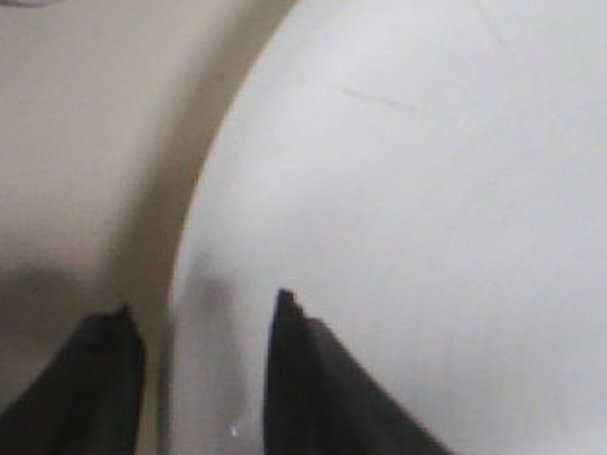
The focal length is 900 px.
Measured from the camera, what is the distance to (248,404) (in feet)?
0.472

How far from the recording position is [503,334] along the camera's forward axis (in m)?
0.165

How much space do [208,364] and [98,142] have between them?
39mm

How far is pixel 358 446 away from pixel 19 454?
0.033m

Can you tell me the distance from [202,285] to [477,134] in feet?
0.196

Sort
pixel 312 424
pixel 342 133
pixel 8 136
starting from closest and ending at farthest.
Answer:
pixel 312 424 → pixel 8 136 → pixel 342 133

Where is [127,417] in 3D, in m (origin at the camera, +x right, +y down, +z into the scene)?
(-0.024, 0.026, 0.122)

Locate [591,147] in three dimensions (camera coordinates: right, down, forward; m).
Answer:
(0.053, -0.015, 0.175)

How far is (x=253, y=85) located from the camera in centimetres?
14.2

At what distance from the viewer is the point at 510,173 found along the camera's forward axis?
0.550ft

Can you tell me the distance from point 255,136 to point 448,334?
0.161 feet

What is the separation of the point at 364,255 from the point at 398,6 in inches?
1.71

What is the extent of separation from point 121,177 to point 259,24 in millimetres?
36

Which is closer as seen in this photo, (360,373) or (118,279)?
(360,373)

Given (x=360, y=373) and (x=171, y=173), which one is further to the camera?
(x=171, y=173)

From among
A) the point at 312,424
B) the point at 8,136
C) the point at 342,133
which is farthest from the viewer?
the point at 342,133

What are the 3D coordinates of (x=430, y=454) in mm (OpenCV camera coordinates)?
(12, 22, 90)

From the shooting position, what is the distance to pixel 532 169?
0.170 m

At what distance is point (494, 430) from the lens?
162mm

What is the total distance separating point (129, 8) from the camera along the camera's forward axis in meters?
0.142

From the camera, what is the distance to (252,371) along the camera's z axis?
0.145 m

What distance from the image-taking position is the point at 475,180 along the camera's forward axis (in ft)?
0.541

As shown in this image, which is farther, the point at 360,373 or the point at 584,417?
the point at 584,417
